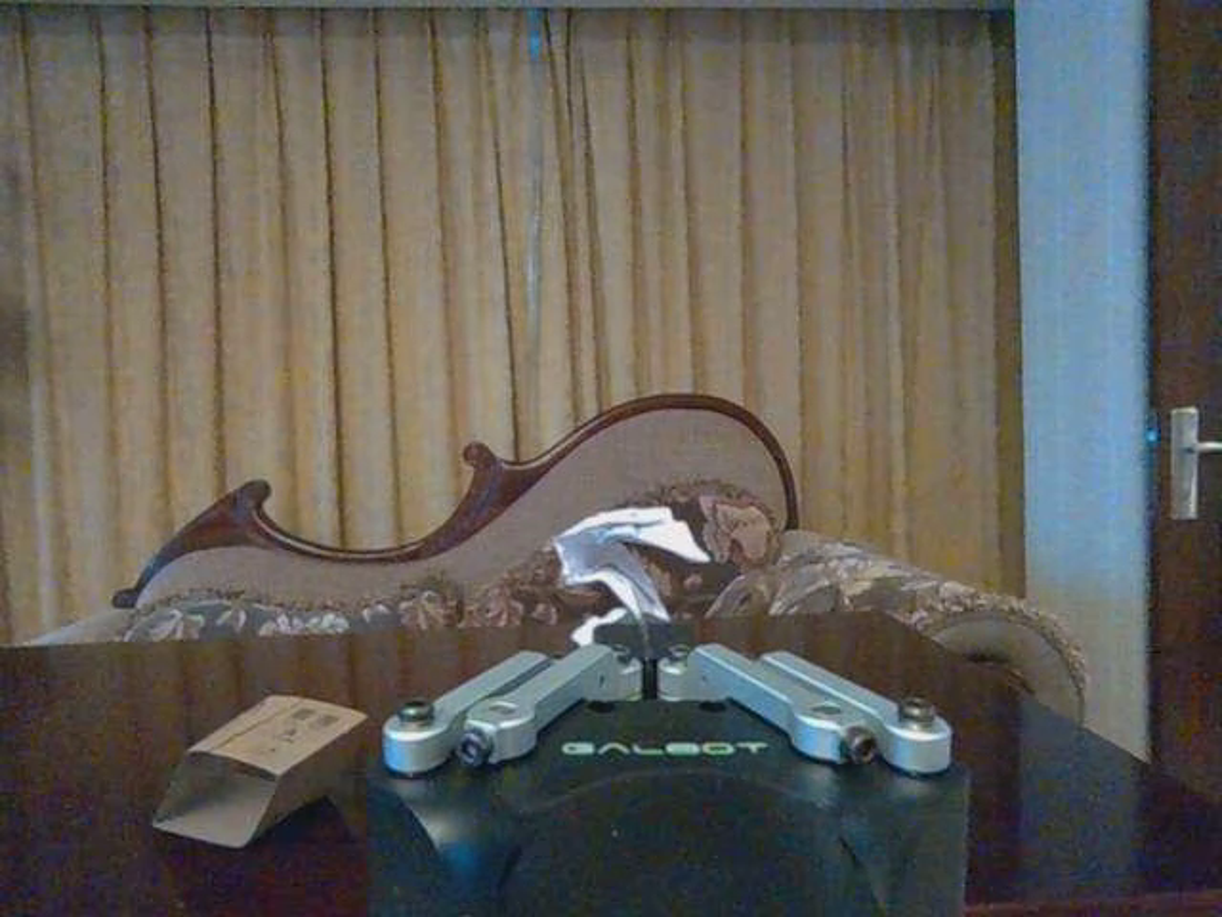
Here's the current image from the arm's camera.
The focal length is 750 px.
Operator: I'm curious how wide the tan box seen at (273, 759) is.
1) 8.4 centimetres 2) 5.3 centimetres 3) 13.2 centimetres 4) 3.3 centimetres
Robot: 2)
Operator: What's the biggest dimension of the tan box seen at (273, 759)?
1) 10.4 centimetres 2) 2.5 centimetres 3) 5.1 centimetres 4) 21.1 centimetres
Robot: 1)
